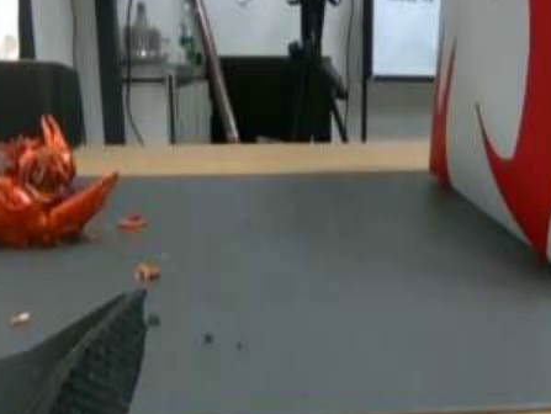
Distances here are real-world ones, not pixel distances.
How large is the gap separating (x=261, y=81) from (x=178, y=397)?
269.2cm

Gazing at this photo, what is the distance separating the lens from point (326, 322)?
0.705 feet

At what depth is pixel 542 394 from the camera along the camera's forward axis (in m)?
0.159

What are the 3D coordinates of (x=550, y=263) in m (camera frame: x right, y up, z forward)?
(0.127, -0.019, 0.264)

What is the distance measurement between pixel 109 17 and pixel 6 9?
2.215 feet

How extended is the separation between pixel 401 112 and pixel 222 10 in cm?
87.3

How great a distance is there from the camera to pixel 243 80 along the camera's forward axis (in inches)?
111.73

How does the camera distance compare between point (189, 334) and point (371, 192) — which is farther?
point (371, 192)

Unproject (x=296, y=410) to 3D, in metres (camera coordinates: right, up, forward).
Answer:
(0.006, -0.041, 0.158)

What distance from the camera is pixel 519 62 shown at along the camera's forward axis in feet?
0.962

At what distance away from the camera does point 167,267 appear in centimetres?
28.7

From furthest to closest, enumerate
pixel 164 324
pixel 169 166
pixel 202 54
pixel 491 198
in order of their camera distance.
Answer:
1. pixel 202 54
2. pixel 169 166
3. pixel 491 198
4. pixel 164 324

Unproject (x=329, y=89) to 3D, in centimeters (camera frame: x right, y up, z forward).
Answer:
(19.9, 31.0, 217.1)

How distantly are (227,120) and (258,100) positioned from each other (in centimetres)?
26.3

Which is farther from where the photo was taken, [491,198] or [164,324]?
[491,198]

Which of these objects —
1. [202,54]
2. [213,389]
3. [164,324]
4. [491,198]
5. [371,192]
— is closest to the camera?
[213,389]

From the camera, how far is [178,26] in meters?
2.773

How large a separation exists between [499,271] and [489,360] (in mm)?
87

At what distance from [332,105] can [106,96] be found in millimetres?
985

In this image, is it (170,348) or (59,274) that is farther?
(59,274)

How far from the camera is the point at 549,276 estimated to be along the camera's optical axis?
24.7 centimetres

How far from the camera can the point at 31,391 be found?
0.088m

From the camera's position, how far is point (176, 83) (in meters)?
2.008
